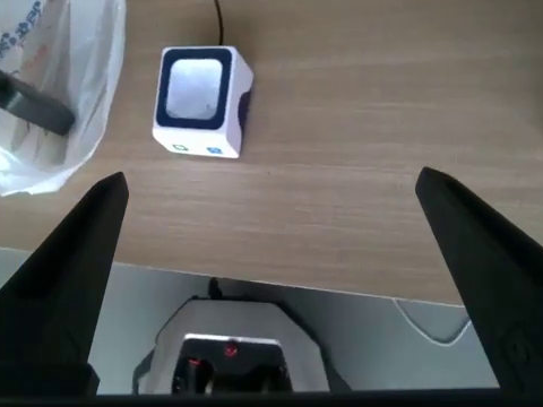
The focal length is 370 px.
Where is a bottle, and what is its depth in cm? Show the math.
Position in the image: (13, 95)
Endpoints: (6, 110), (22, 81)
Span in the image = √((22 - 6)² + (110 - 81)²) = 33 px
Real span ≈ 4.1 cm
Distance = focal length × real span / span in the image = 370 × 4.1 / 33 = 46.0 cm
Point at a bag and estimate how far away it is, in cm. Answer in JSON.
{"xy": [51, 40], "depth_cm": 53.1}
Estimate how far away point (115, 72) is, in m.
0.458
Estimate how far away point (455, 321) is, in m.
0.995
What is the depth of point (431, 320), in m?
1.010
